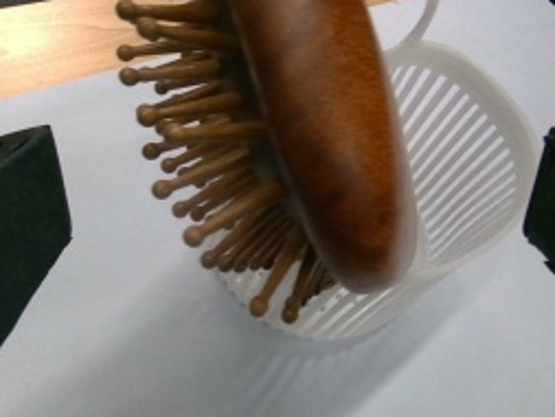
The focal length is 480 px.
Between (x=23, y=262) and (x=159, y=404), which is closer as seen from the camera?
(x=23, y=262)

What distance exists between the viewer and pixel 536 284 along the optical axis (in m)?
0.29

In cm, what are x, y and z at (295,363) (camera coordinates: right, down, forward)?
(0.8, 7.1, 22.3)

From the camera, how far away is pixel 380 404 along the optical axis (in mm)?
224

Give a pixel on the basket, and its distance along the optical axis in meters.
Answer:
(470, 178), 0.234 meters

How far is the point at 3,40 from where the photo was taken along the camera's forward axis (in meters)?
0.30

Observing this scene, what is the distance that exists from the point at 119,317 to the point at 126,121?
0.377 ft

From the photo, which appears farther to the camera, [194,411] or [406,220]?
[194,411]

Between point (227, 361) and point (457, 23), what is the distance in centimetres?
36.7

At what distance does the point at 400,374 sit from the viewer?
23.4 centimetres

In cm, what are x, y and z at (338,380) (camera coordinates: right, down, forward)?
(2.8, 8.0, 22.4)

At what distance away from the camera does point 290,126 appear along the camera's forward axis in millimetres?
56

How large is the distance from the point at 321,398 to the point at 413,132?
0.14m

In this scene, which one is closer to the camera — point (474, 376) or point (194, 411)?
point (194, 411)

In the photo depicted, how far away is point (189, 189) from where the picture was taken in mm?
253

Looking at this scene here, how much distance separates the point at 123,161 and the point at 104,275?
6.7 centimetres

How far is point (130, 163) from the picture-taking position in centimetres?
25.6

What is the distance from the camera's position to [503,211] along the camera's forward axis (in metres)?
0.19
